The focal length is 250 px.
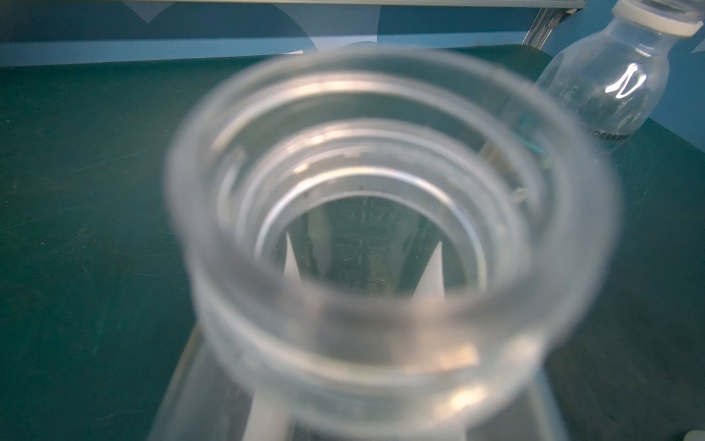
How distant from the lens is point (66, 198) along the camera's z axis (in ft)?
0.65

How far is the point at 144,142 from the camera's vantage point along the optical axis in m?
0.24

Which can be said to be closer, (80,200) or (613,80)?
(613,80)

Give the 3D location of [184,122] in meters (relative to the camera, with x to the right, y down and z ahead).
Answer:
(-0.172, -0.108, 0.258)

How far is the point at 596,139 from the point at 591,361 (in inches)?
5.62

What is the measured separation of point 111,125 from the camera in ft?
0.80

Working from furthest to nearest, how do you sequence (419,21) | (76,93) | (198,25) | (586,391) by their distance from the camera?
(419,21) > (198,25) > (76,93) > (586,391)

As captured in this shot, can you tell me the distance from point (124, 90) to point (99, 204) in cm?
15.6

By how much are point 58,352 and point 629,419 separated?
0.35 metres

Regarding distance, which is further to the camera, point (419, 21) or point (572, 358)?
point (419, 21)

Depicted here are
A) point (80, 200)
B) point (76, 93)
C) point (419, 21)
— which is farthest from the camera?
point (419, 21)

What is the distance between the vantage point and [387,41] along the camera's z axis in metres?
0.44

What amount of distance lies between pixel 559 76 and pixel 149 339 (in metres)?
0.29

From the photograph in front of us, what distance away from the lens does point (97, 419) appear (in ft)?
0.43

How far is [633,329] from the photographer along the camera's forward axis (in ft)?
0.63

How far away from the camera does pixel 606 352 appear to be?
180mm

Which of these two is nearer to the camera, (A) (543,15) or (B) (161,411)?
(B) (161,411)

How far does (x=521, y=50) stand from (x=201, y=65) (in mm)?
573

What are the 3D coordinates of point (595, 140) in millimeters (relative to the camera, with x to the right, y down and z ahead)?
(148, -52, 148)

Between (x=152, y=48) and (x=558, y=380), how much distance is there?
1.797 ft

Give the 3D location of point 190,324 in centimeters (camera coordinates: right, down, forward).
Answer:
(-10.2, 5.6, 16.0)

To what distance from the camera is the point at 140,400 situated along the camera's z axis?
136 millimetres

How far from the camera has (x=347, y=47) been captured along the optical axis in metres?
0.42
